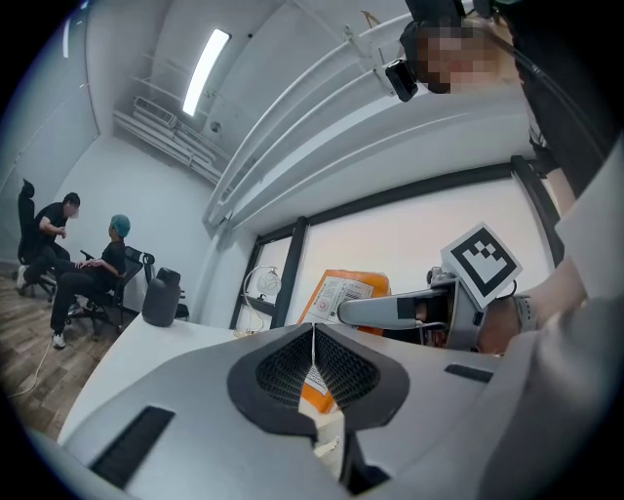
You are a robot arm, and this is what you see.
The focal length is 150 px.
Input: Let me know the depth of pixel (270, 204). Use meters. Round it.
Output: ~1.41m
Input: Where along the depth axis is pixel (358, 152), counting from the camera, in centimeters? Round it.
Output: ~77cm
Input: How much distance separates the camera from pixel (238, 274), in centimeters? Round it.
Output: ~179cm
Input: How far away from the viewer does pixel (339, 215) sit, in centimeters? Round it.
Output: ~117cm
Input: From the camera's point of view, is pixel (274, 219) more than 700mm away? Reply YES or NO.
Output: YES
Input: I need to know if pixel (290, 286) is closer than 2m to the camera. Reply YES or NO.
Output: YES
